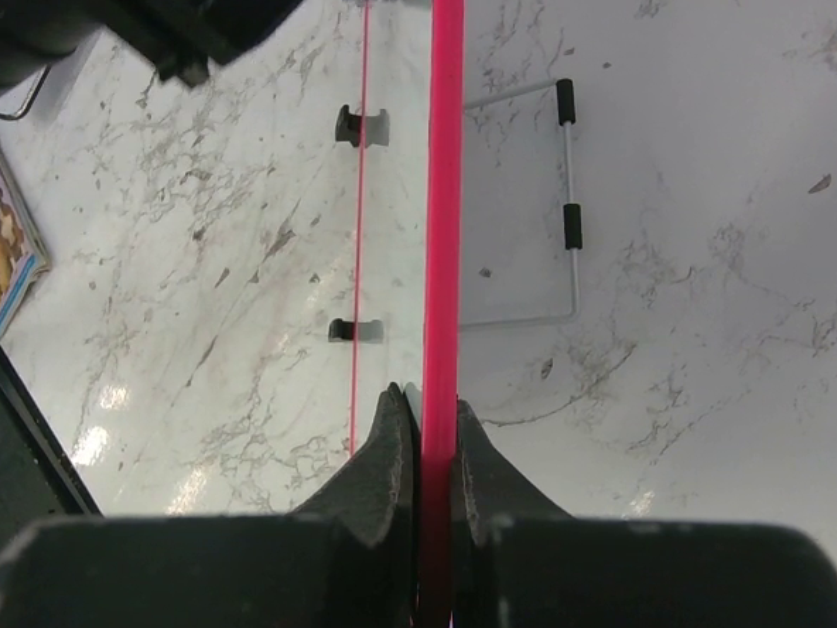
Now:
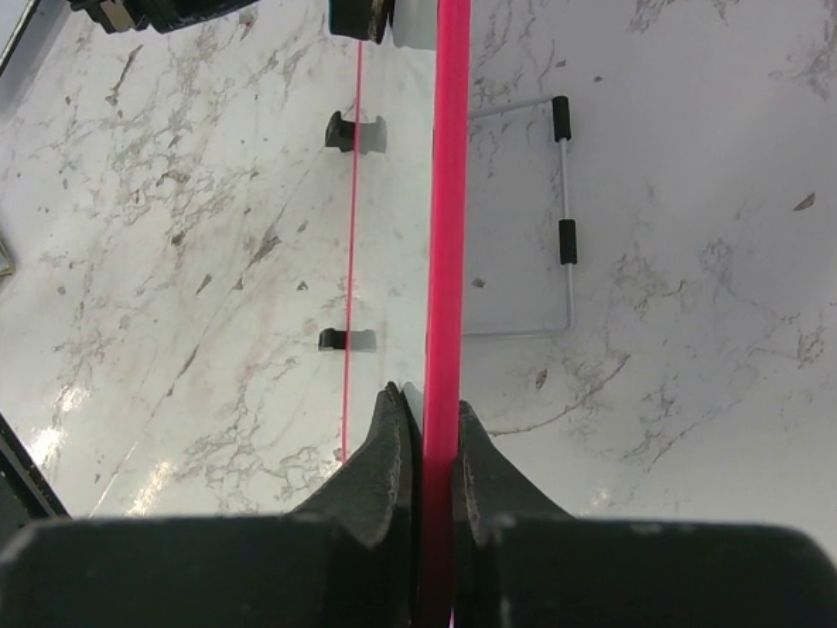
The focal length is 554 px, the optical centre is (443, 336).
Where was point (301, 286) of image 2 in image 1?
[314, 278]
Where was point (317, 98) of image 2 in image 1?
[331, 94]
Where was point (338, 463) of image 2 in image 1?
[346, 454]
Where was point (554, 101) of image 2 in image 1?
[558, 84]
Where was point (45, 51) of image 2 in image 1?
[84, 60]
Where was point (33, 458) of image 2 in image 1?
[63, 447]
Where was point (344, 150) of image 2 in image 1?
[355, 145]
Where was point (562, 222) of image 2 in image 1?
[566, 207]
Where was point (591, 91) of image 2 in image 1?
[599, 76]
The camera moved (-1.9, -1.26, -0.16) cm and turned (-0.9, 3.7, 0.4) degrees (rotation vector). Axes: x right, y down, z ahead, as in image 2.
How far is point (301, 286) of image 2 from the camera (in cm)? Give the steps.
Match in image 1: (314, 278)
Lens distortion: small
Without the rotation = (314, 278) rotated by (0.9, -3.7, -0.4) degrees = (275, 269)
Disparity in x = 275 − 301 = -26 px
Pixels from centre = 275 − 443 = -168 px
Depth = (focal length × move right − pixels from centre × move ahead) / disparity = (554 × (-1.9) − (-168) × (-0.16)) / (-26) = (-1052.6 − 26.88) / (-26) = -1079.48 / (-26) = 41.5 cm
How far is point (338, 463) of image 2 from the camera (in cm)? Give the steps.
Match in image 1: (346, 454)
Lens distortion: small
Without the rotation = (346, 454) rotated by (0.9, -3.7, -0.4) degrees = (310, 447)
Disparity in x = 310 − 338 = -28 px
Pixels from centre = 310 − 443 = -133 px
Depth = (focal length × move right − pixels from centre × move ahead) / disparity = (554 × (-1.9) − (-133) × (-0.16)) / (-28) = (-1052.6 − 21.28) / (-28) = -1073.88 / (-28) = 38.4 cm
